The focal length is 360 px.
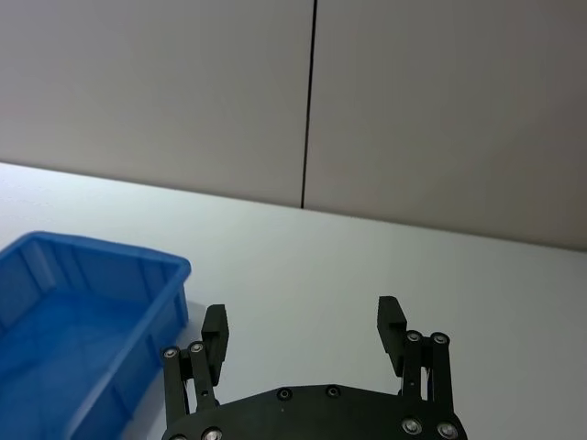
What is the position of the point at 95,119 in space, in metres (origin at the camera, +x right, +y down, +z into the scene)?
(-0.302, -0.156, 0.552)

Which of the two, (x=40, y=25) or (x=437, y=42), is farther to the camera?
(x=40, y=25)

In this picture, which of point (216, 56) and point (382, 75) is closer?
point (382, 75)

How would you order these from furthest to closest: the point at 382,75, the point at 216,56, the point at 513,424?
the point at 216,56 → the point at 382,75 → the point at 513,424

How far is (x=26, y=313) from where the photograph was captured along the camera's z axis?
0.36 meters

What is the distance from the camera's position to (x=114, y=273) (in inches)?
14.15

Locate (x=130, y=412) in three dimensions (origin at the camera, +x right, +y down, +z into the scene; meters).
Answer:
(-0.126, 0.150, 0.280)

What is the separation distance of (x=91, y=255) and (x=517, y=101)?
0.49m

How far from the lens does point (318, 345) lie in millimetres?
349

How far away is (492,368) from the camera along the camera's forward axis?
335 mm

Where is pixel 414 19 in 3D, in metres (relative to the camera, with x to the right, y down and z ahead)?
(0.134, -0.220, 0.391)

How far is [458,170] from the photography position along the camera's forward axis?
0.47 m

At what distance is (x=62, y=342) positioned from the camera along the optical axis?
336mm

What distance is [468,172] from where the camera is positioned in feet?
1.55

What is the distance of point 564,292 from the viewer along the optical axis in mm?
424

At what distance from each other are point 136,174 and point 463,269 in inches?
20.13

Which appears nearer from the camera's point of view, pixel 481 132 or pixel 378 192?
pixel 481 132

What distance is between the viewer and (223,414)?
10.6 cm

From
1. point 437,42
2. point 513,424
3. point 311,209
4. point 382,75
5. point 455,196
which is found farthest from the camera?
point 311,209

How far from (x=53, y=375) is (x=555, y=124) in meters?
0.58

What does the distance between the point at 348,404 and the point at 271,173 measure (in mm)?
454

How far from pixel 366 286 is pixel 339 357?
105 millimetres

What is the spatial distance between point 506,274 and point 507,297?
44 mm
